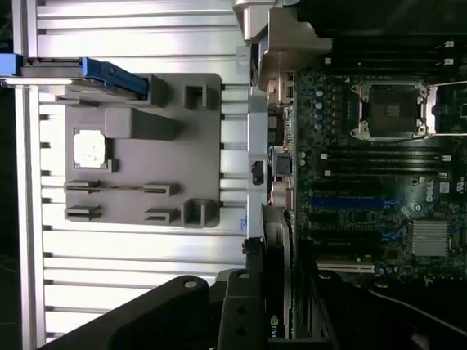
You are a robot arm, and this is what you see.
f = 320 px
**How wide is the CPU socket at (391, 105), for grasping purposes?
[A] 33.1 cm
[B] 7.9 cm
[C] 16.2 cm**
B

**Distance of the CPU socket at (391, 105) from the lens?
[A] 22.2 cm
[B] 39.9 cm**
B

